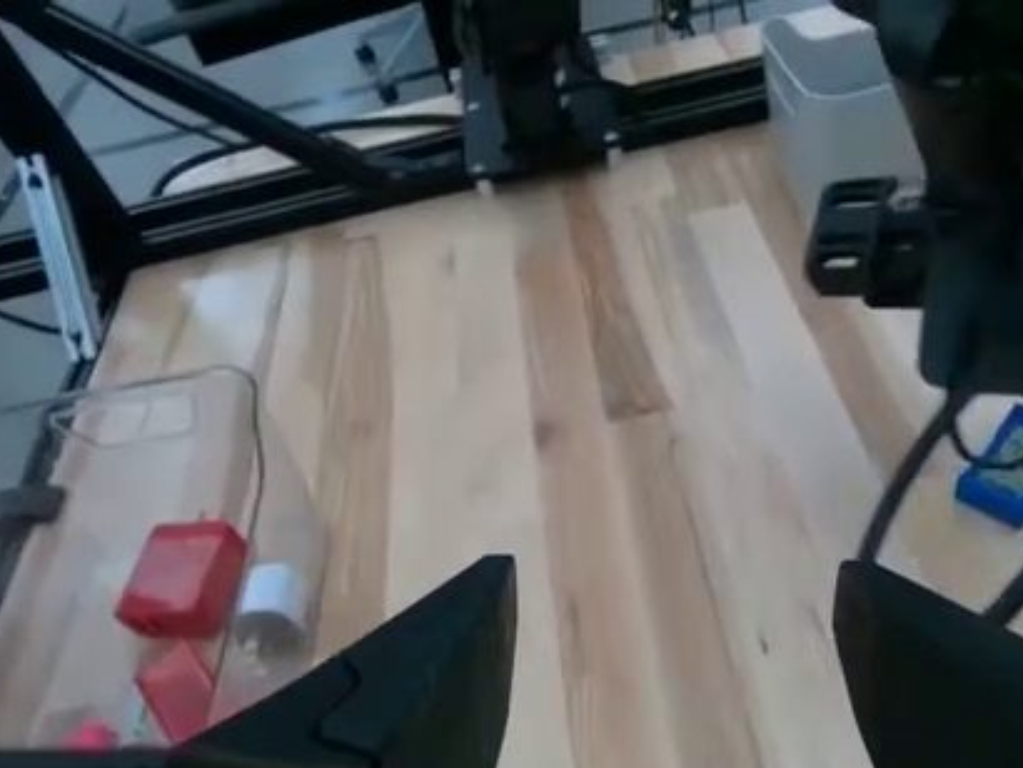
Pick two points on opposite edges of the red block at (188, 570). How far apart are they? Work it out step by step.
Physical size: about 6.1 cm
Edge pixels: (162, 636), (208, 522)
Apparent size = sqrt((208 - 162)^2 + (636 - 522)^2) = 123 px
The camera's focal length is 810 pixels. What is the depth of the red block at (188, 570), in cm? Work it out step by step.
Distance = focal length * physical size / apparent size = 810 * 6.1 / 123 = 40.2 cm
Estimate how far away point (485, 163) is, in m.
0.641
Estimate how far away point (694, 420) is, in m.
0.464
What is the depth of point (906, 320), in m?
0.487
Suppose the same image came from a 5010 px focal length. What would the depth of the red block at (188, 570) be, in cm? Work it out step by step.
Distance = focal length * physical size / apparent size = 5010 * 6.1 / 123 = 248.5 cm
